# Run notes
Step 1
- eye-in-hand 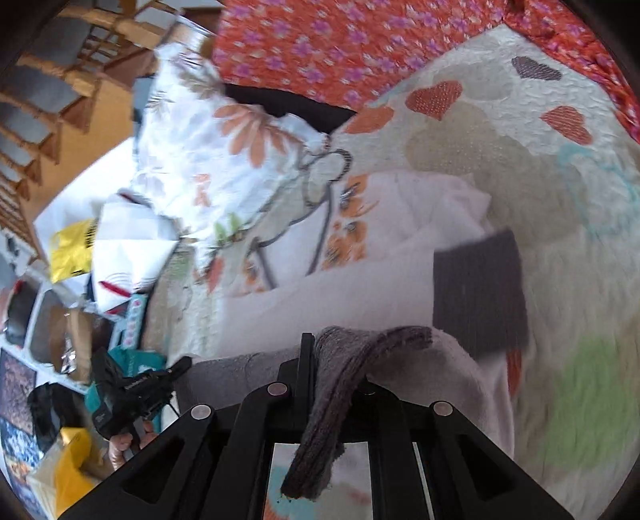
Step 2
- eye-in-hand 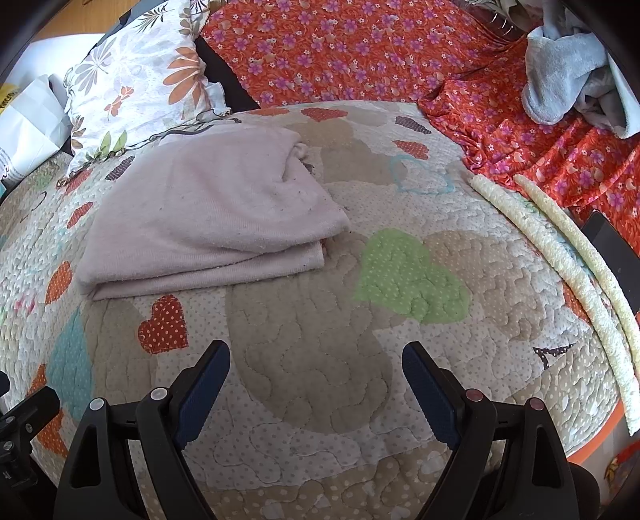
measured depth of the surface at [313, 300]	15.6cm
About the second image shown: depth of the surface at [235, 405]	11.4cm
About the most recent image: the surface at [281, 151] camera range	21.9cm
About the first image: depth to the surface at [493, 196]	16.3cm
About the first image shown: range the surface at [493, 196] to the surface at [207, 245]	55.9cm
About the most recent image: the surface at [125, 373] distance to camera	11.4cm
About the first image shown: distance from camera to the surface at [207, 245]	54.4cm
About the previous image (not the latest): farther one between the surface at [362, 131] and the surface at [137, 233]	The surface at [137, 233]
